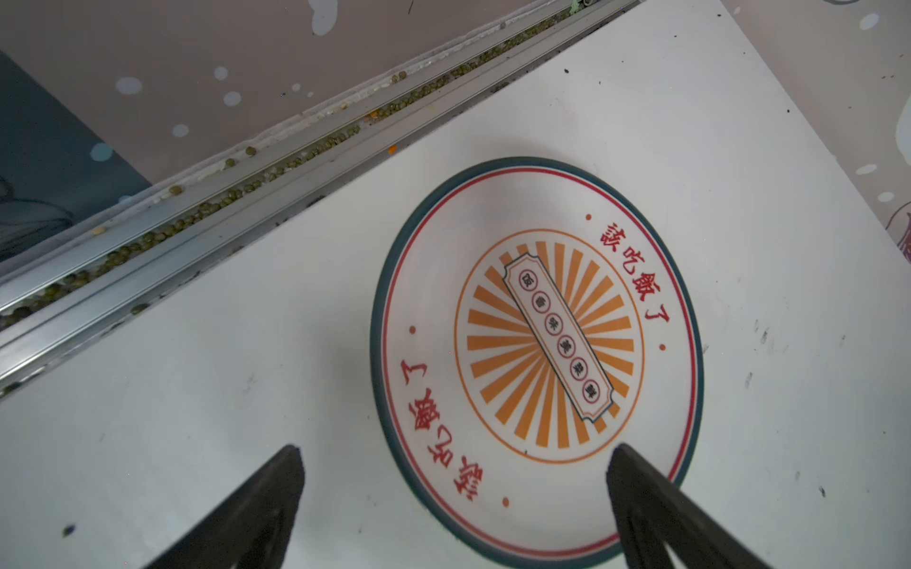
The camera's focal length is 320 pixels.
How much do the fingers need to go left or right to get in line with the plate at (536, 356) (mm)? Answer in a sentence. The left/right gap between the gripper fingers and the plate measures 44 mm right.
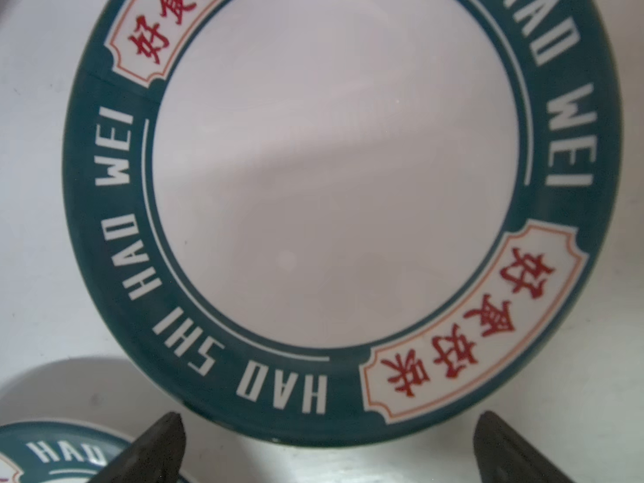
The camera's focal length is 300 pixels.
How much do the fingers need to go left or right to get in line with the plate at (341, 173) (mm)? Answer in a sentence. The left/right gap between the gripper fingers and the plate at (341, 173) measures 6 mm right.
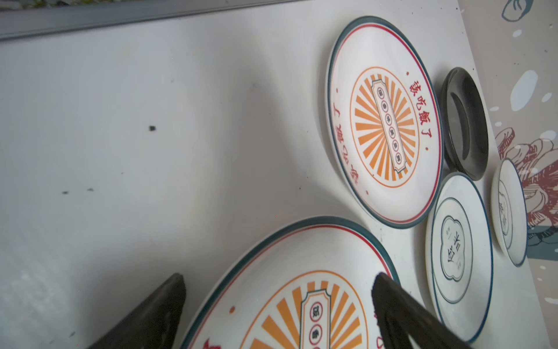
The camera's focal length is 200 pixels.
How much do the fingers need to go left or right to get in line with the lettered plate at (380, 99) (mm)? Answer in a sentence. The left/right gap between the gripper fingers and the lettered plate at (380, 99) measures 102 mm right.
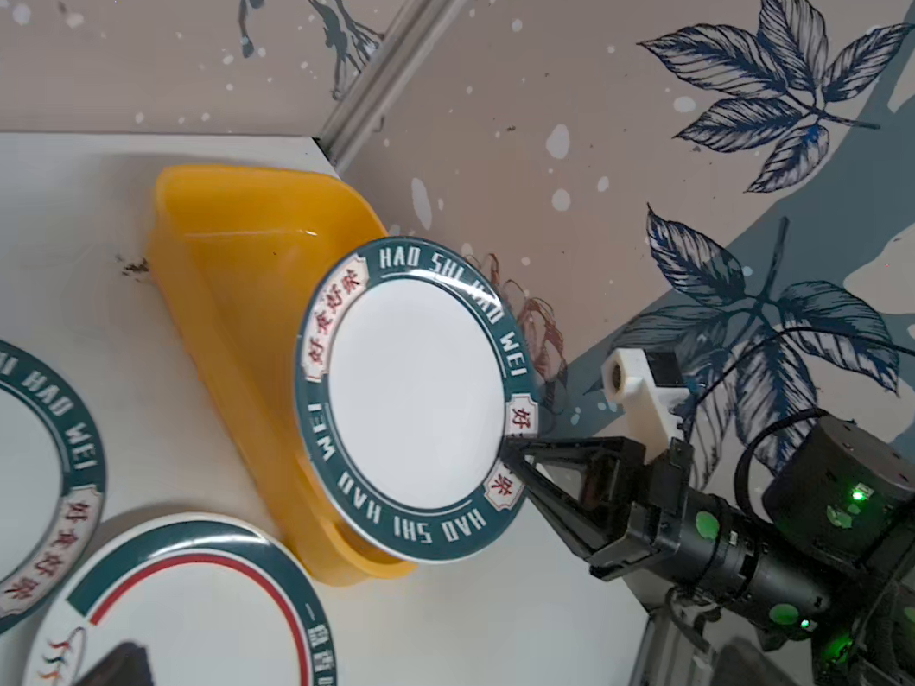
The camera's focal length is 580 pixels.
How much do the fingers need to go left or right to get in line with the plate at (193, 586) (mm)? Answer in a sentence. The left/right gap between the gripper fingers and the plate at (193, 586) measures 148 mm left.
